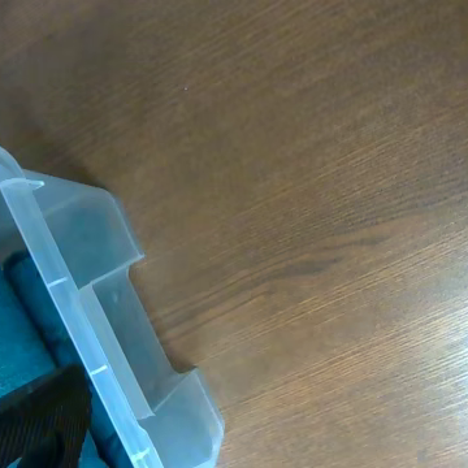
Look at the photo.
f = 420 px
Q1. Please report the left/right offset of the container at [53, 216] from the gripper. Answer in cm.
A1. left: 14.2 cm

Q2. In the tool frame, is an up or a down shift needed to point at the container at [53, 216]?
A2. down

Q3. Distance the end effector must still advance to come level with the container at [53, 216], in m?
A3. approximately 0.160 m

